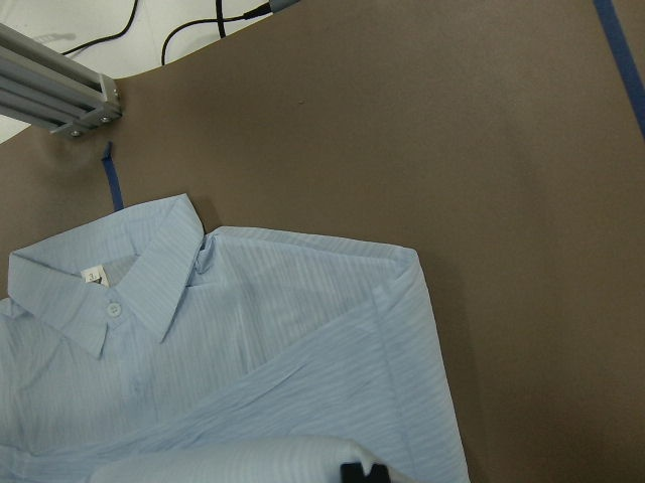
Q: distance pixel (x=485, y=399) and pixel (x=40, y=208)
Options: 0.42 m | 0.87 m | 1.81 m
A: 0.42 m
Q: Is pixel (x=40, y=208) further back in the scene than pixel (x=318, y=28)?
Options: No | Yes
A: Yes
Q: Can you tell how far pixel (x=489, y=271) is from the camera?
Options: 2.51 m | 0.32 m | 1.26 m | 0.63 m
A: 0.32 m
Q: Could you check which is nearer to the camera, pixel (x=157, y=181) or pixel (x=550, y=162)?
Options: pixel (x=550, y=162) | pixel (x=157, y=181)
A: pixel (x=550, y=162)
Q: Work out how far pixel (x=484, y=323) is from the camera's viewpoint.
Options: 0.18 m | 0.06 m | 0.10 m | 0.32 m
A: 0.32 m
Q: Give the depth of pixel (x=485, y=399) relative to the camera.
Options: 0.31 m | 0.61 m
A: 0.31 m
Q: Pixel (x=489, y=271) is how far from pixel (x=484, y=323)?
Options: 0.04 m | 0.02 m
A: 0.04 m
